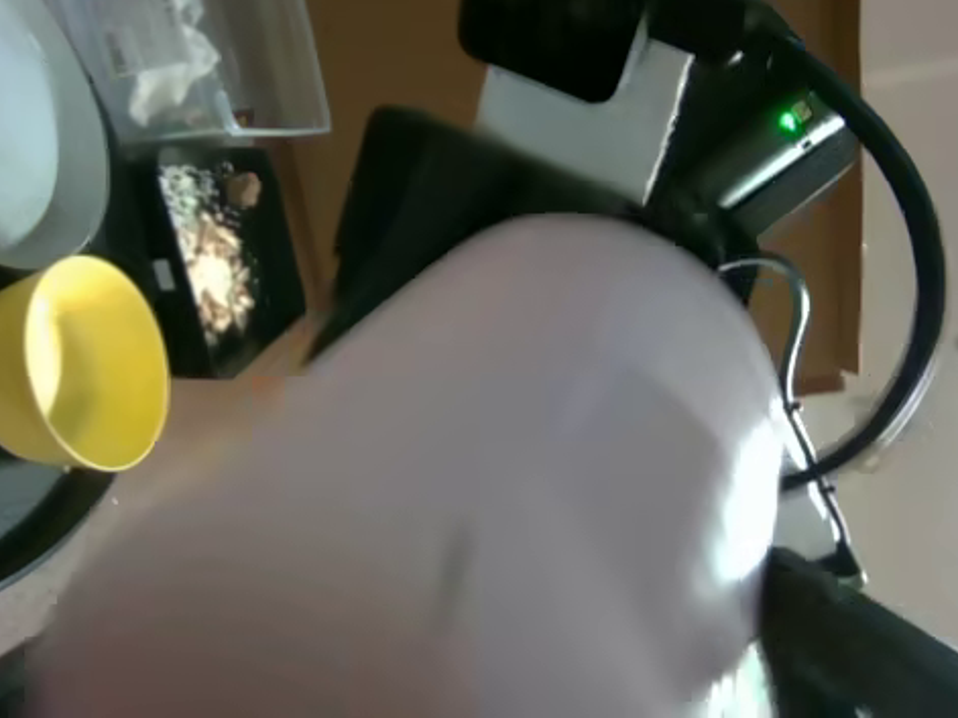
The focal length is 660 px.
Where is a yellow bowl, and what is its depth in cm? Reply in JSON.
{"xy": [62, 354], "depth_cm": 39.5}
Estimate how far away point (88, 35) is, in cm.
43.1
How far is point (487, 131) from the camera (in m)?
0.163
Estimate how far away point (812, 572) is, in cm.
8.3
